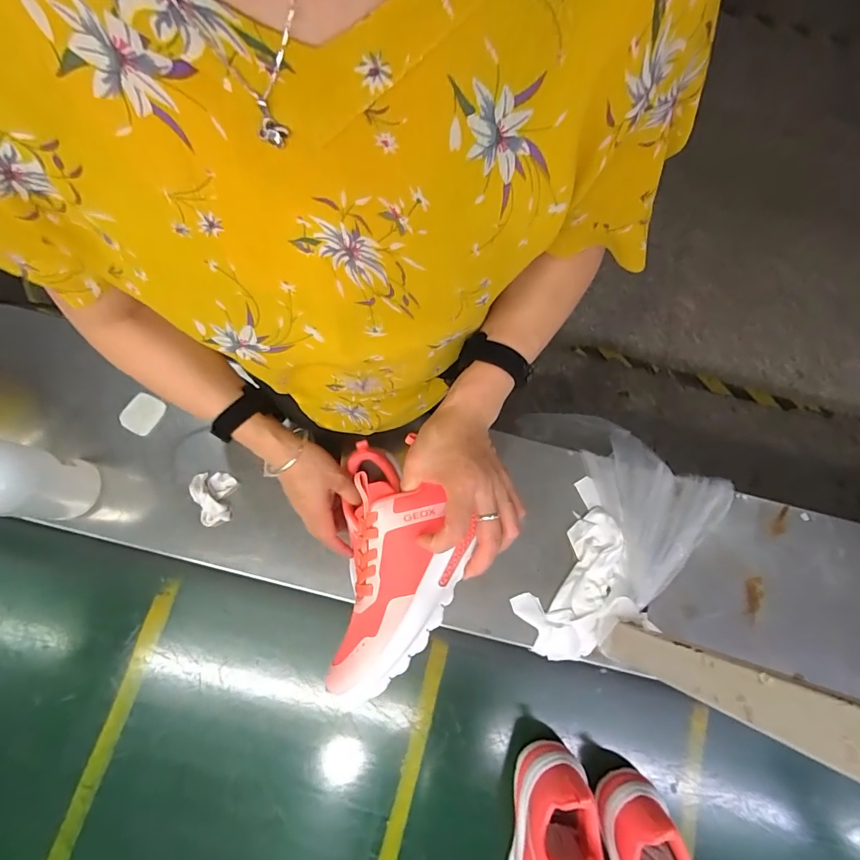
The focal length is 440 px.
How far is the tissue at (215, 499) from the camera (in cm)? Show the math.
Endpoints: (214, 472), (214, 527)
True span ≈ 6.9 cm
Span in the image = 527 - 472 = 55 px
Distance from the camera = focal length * true span / span in the image = 440 * 6.9 / 55 = 55.2 cm
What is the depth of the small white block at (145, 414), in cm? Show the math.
Endpoints: (156, 397), (129, 431)
True span ≈ 5.8 cm
Span in the image = sqrt((156 - 129)^2 + (431 - 397)^2) = 43 px
Distance from the camera = focal length * true span / span in the image = 440 * 5.8 / 43 = 59.3 cm
